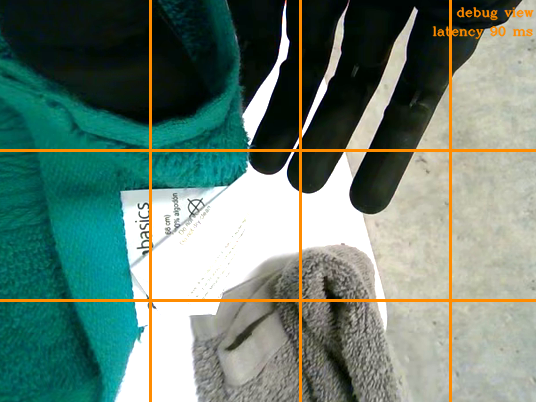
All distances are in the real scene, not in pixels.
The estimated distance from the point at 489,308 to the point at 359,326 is 44.0 cm.
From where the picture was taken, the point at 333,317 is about 19.5 cm away.
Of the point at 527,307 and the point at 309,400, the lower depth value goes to the point at 309,400.
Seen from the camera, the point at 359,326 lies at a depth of 18.2 cm.
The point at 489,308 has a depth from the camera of 51.1 cm.
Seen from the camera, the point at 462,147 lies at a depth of 48.8 cm.
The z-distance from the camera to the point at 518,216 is 47.3 cm.
